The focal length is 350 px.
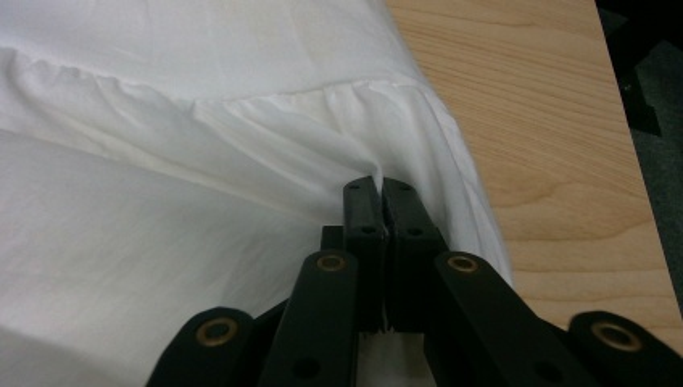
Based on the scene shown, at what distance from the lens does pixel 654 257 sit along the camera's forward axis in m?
0.129

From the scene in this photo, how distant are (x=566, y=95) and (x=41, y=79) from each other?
207mm

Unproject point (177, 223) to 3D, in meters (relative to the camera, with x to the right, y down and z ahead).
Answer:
(-0.045, 0.008, 0.097)

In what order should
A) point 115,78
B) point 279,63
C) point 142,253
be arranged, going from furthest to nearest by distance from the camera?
point 279,63, point 115,78, point 142,253

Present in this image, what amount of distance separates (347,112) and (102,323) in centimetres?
9.5

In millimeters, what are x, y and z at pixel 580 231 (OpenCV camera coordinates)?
(89, 14, 129)

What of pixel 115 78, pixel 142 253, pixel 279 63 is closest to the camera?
pixel 142 253

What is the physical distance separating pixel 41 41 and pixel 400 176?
0.132 meters

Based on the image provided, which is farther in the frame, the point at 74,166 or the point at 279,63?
the point at 279,63

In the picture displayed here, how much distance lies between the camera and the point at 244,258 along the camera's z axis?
9.6cm

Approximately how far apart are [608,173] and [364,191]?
116 mm

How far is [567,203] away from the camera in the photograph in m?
0.134

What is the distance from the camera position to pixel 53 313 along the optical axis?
3.28 inches

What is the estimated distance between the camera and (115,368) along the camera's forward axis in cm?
8.1

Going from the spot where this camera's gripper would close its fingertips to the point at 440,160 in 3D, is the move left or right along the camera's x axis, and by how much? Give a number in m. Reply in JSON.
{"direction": "right", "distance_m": 0.024}

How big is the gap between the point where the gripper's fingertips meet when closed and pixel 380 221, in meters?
0.031

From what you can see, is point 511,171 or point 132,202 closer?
point 132,202

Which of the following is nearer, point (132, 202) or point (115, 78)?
point (132, 202)

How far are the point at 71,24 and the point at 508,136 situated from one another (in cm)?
17.3

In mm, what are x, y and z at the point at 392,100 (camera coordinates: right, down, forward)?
(19, -34, 129)

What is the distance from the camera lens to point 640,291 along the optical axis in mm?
122

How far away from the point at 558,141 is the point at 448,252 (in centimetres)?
10.7

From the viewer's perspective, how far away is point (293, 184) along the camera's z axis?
0.357ft

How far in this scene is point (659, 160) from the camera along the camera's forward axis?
1.031 metres

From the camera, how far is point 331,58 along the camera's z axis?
0.143m

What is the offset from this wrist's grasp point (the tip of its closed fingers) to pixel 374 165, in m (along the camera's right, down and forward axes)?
(0.002, -0.016, 0.003)

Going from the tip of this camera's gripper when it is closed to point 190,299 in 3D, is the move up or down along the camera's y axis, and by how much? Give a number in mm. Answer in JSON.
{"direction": "down", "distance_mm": 21}
